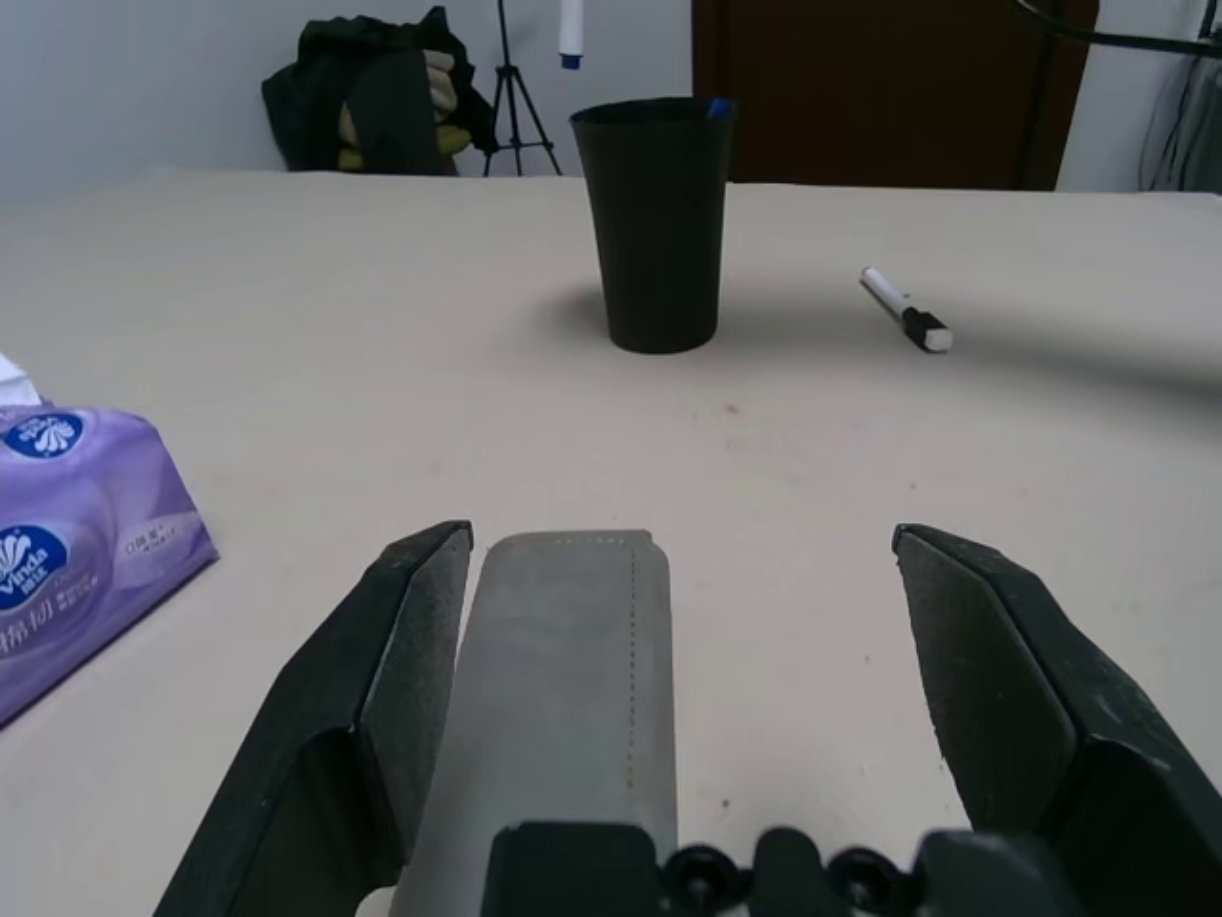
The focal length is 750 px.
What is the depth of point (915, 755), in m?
0.19
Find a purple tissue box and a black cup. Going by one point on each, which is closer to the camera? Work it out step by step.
Purple tissue box: at (104, 533), depth ≈ 23.3 cm
Black cup: at (655, 157), depth ≈ 33.1 cm
Comparison: 23.3 < 33.1
Closer: purple tissue box
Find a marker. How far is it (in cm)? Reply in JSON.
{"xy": [927, 333], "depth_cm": 37.0}
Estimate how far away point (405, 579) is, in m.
0.10
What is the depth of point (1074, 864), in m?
0.07
